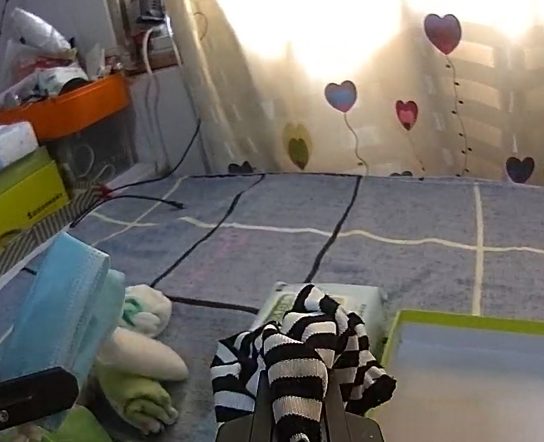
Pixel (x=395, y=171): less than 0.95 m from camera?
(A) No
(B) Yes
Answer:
B
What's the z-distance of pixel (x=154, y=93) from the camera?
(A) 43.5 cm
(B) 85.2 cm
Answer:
B
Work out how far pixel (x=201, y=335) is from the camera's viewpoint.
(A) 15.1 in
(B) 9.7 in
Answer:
A
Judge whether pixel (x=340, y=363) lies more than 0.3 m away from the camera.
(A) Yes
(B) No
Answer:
B
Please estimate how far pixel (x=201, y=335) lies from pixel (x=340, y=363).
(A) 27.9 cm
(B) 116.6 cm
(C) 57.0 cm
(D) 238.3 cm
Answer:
A
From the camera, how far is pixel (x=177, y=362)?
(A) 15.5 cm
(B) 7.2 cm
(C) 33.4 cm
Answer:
C
